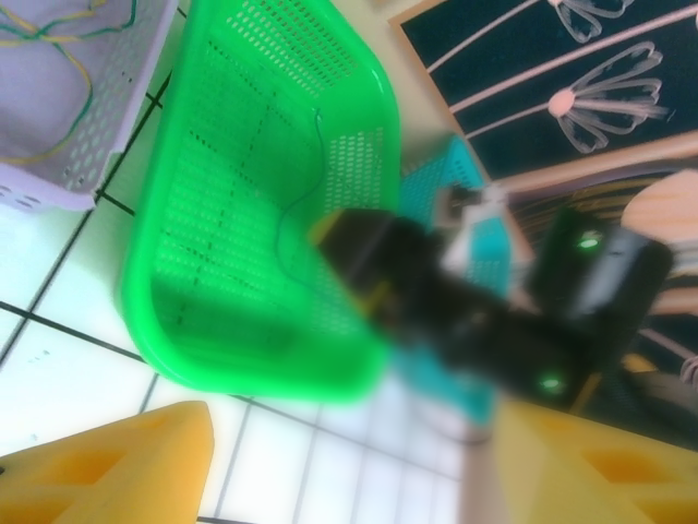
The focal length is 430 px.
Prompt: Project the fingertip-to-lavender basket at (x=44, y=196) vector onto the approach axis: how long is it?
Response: The forward distance from the fingertips along the tool axis to the lavender basket at (x=44, y=196) is 5.6 inches.

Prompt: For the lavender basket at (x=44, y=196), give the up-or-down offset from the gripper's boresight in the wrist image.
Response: Measured in the wrist cam image, the lavender basket at (x=44, y=196)'s vertical distance from the end effector's aim line is 0.2 inches up.

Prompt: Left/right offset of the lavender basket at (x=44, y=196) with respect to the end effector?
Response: The lateral shift required before the jaws line up with the lavender basket at (x=44, y=196) is 6.2 inches to the left.

